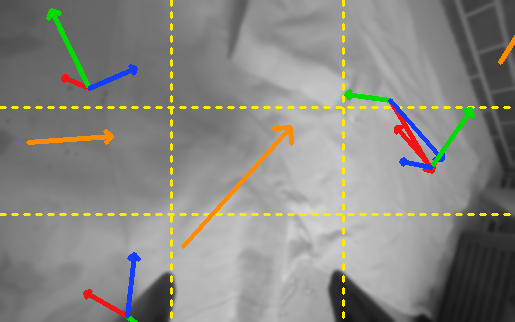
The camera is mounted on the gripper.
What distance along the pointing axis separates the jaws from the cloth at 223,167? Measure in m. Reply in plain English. 0.091 metres ahead.
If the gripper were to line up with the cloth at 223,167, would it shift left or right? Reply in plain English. Left, that's it.
